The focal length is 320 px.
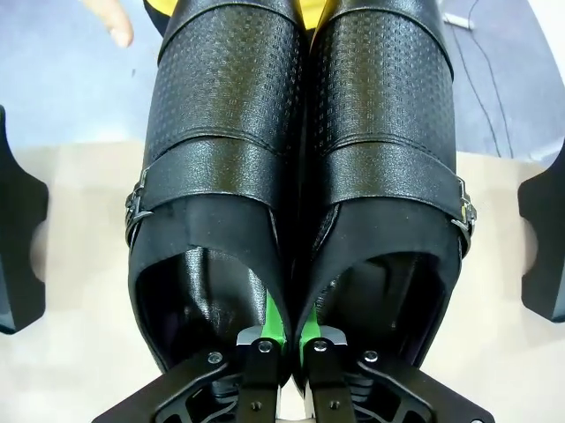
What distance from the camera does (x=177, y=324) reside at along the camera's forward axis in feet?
0.426

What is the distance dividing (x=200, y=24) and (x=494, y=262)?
0.384 meters

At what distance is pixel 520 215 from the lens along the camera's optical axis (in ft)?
1.098

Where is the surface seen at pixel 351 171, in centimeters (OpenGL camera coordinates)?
(2.3, 1.5, -10.4)

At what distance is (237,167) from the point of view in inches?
4.06

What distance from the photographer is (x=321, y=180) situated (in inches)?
4.45

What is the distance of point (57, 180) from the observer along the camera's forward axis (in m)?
0.331

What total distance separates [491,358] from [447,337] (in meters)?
0.081

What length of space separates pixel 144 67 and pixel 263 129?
57.59 inches

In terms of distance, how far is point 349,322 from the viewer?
0.429ft

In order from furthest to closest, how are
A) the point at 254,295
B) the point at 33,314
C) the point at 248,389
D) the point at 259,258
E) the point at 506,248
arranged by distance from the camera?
1. the point at 506,248
2. the point at 33,314
3. the point at 254,295
4. the point at 259,258
5. the point at 248,389

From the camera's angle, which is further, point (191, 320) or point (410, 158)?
point (191, 320)

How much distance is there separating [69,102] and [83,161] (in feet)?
4.310

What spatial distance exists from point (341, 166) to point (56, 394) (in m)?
0.447

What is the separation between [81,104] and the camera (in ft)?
4.075

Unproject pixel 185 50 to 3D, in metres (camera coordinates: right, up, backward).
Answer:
(-0.041, 0.069, -0.116)

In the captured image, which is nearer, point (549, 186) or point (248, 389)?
point (248, 389)

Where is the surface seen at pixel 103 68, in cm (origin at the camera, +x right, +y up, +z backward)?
(-87.3, 72.4, -126.3)

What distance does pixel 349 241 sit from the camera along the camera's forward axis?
0.099 metres

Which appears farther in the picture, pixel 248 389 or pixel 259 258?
pixel 259 258

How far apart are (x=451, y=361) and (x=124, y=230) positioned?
1.326 feet

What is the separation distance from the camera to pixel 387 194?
0.097 m

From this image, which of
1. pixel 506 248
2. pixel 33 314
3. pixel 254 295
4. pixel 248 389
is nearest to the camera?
pixel 248 389
